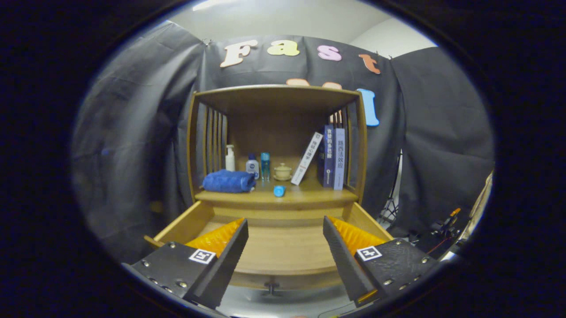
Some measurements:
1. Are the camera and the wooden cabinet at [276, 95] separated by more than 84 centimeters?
No
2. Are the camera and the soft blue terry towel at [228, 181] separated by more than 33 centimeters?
Yes
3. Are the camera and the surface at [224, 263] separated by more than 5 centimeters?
Yes
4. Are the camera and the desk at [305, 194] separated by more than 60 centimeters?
No
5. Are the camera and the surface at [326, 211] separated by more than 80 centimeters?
No
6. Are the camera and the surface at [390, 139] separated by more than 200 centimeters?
No
